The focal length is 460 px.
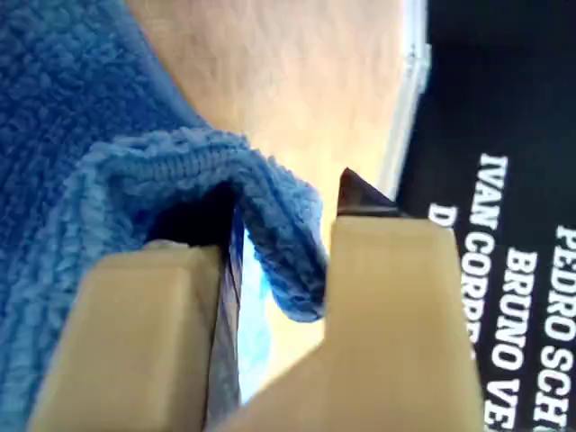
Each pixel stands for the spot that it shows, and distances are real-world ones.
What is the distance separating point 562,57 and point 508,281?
301 millimetres

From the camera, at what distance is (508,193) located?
52.0cm

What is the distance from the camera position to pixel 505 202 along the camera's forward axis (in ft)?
1.697

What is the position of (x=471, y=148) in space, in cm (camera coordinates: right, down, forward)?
(20.8, -10.0, 54.5)

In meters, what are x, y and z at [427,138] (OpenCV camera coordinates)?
(0.160, -0.114, 0.556)

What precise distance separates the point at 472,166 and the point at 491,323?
0.593 feet

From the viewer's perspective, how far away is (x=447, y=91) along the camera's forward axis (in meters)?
0.574

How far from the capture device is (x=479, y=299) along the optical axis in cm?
48.3

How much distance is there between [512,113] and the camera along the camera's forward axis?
1.818 feet

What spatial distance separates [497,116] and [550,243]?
0.545ft

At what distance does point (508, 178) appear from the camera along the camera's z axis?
1.728ft

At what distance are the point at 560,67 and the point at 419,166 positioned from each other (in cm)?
22.1

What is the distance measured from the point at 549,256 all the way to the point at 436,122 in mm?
200

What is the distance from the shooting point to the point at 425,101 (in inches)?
22.50

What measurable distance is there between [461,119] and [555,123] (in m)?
0.108

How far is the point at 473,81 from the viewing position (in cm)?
57.4

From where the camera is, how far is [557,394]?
0.441 meters

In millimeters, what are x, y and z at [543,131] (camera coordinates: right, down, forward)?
(292, -120, 542)
